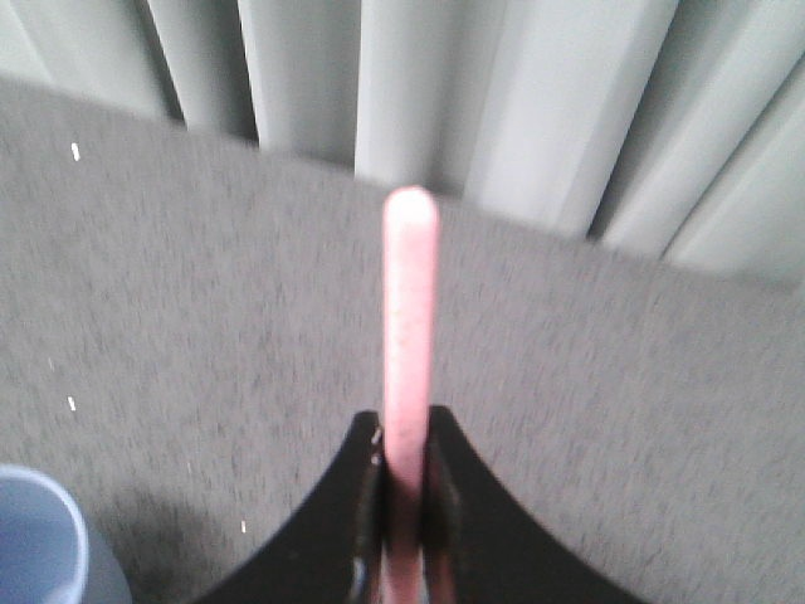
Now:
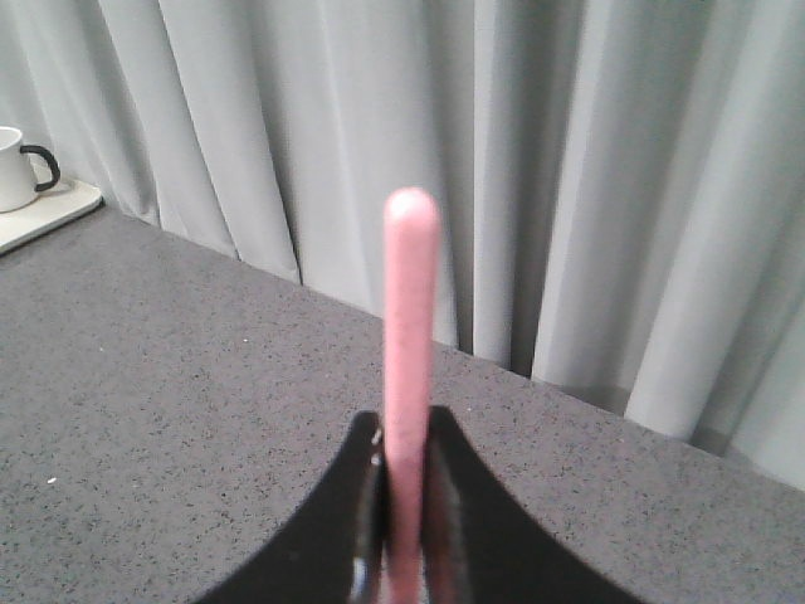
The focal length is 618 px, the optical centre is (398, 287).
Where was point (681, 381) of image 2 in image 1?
[393, 124]
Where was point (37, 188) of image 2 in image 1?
out of view
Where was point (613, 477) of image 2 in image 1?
[330, 236]
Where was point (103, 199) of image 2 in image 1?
out of view
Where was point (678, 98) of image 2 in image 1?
out of view
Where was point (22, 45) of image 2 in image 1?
out of view
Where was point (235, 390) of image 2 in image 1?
out of view
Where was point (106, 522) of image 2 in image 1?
out of view
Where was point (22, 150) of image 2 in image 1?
out of view
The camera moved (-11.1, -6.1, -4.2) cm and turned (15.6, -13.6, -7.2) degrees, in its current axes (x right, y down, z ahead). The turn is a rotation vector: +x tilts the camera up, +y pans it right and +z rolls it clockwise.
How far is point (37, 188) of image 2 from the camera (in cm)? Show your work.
Match in image 1: out of view, so can't triangulate
Depth by eye ≈ 85.1 cm
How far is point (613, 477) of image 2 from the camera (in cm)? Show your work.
Match in image 1: (330, 236)
Lens distortion: small
Corrected for the turn = (330, 236) rotated by (-15.6, 13.6, 7.2) degrees = (474, 407)
Shift in x = 474 - 613 = -139 px
Pixels from centre = 474 - 398 = 76 px
Depth = (focal length * move right - pixels from centre * move ahead) / shift = (618 * (-11.1) - 76 * (-4.2)) / (-139) = (-6859.8 - (-319.2)) / (-139) = -6540.6 / (-139) = 47.1 cm
